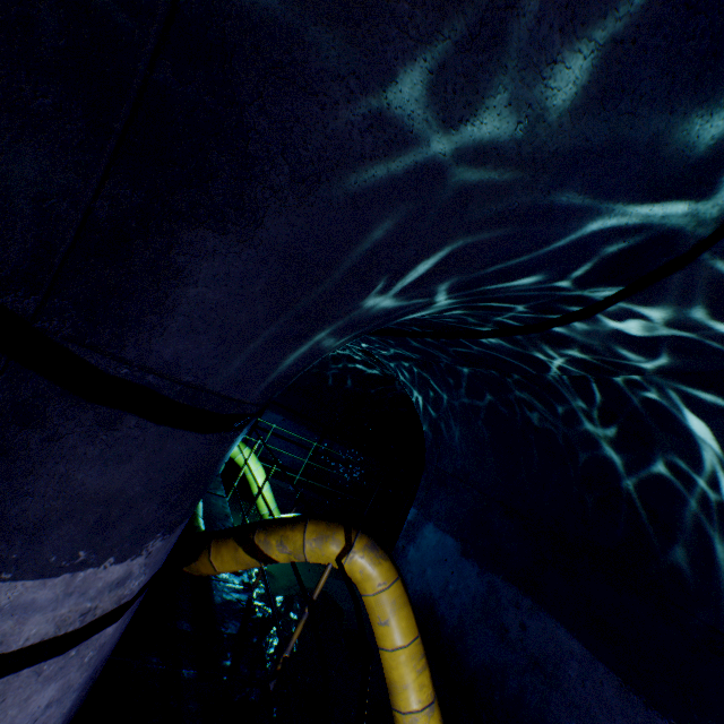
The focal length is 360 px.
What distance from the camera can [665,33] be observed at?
0.95 meters

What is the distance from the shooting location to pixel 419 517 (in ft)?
23.0

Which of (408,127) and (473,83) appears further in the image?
(408,127)

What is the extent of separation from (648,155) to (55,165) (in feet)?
6.35

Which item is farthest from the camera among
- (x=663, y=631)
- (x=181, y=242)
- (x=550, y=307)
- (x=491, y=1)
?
(x=663, y=631)

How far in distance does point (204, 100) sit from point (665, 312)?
241cm

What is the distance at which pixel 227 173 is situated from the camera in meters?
1.16

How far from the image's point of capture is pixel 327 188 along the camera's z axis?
1.28 metres

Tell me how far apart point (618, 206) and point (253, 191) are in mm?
1467

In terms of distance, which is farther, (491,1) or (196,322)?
(196,322)

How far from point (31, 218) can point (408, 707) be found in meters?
4.11

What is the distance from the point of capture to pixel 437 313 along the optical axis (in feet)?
9.48

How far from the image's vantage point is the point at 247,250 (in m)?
1.36

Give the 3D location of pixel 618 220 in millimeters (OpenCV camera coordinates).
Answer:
(1126, -624, 1591)

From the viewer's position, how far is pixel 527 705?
4203 millimetres

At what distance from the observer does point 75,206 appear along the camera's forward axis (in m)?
1.13

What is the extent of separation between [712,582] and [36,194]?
510 centimetres

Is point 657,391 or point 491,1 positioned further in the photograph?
point 657,391

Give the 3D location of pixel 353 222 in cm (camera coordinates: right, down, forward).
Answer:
(-3, -55, 142)

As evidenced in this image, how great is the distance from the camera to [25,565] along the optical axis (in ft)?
4.71

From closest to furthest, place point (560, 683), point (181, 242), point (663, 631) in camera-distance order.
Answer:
point (181, 242) < point (663, 631) < point (560, 683)

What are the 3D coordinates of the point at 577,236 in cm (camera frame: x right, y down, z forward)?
(102, -59, 172)

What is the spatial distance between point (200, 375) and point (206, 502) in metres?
5.26
